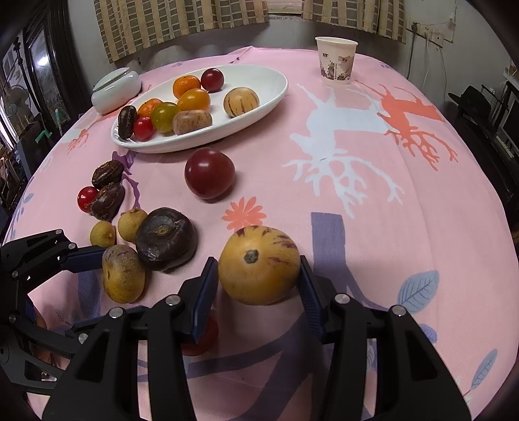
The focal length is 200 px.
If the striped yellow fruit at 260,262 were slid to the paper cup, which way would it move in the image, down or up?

up

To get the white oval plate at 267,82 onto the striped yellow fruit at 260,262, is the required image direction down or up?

down

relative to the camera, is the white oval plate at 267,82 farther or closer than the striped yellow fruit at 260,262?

farther

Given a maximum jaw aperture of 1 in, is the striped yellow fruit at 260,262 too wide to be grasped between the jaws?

yes

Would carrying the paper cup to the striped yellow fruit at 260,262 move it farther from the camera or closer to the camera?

closer

